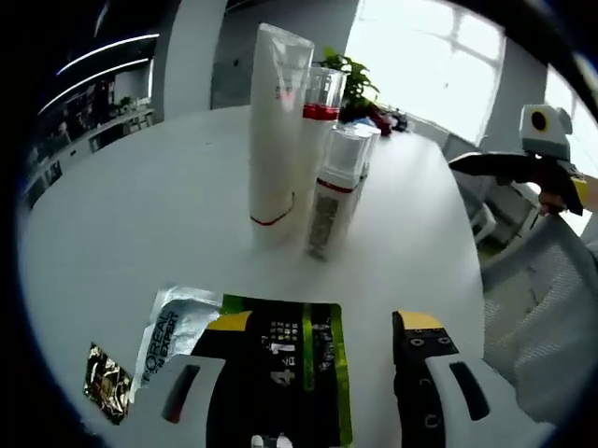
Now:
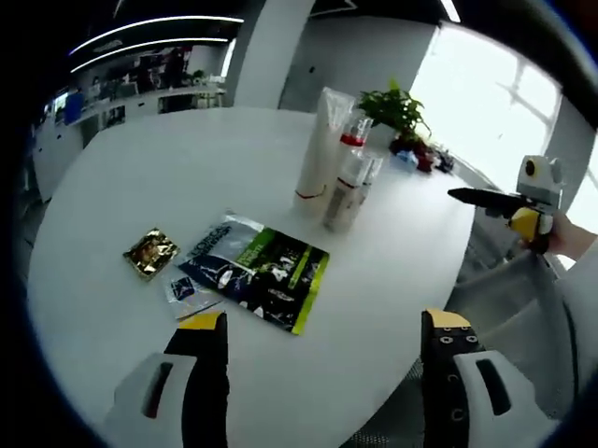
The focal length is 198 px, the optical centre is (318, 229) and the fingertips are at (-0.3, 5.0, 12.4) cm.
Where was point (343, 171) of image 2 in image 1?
[324, 167]
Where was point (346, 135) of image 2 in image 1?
[310, 107]
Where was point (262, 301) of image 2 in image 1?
[280, 428]
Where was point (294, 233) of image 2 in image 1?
[272, 288]
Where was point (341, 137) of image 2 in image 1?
[303, 112]
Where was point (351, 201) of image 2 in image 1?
[348, 211]
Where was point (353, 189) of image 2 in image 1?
[350, 192]
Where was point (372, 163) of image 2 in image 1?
[369, 145]
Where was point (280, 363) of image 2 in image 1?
out of view
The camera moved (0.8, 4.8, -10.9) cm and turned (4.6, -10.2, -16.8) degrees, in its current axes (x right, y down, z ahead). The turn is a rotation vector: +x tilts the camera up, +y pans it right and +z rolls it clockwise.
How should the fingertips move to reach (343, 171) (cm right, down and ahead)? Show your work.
Same point in image 1: (324, 167)
Lens distortion: small
Corrected for the turn = (324, 167) rotated by (-4.6, 10.2, 16.8) degrees = (375, 192)
Shift in x = 375 − 343 = 32 px
Pixels from centre = 375 − 318 = 57 px
Depth = (focal length × move right − pixels from centre × move ahead) / shift = (198 × 0.8 − 57 × (-10.9)) / 32 = (158.4 − (-621.3)) / 32 = 779.7 / 32 = 24.4 cm
Right of the camera ≈ 3.1 cm
Down from the camera ≈ -7.5 cm
Offset = (right, down, depth) − fingertips = (3.1, -7.5, 24.4) − (-0.3, 5.0, 12.4) = (3.4, -12.5, 12.0) cm
Between the fingers? no
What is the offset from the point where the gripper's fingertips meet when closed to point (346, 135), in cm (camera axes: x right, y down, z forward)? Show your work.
Same point in image 1: (310, 107)
Lens distortion: noticeable, but triangulation still works here
Corrected for the turn = (310, 107) rotated by (-4.6, 10.2, 16.8) degrees = (377, 133)
Shift in x = 377 − 346 = 31 px
Pixels from centre = 377 − 318 = 59 px
Depth = (focal length × move right − pixels from centre × move ahead) / shift = (198 × 0.8 − 59 × (-10.9)) / 31 = (158.4 − (-643.1)) / 31 = 801.5 / 31 = 25.9 cm
Right of the camera ≈ 3.9 cm
Down from the camera ≈ -13.5 cm
Offset = (right, down, depth) − fingertips = (3.9, -13.5, 25.9) − (-0.3, 5.0, 12.4) = (4.2, -18.5, 13.5) cm
Between the fingers? no
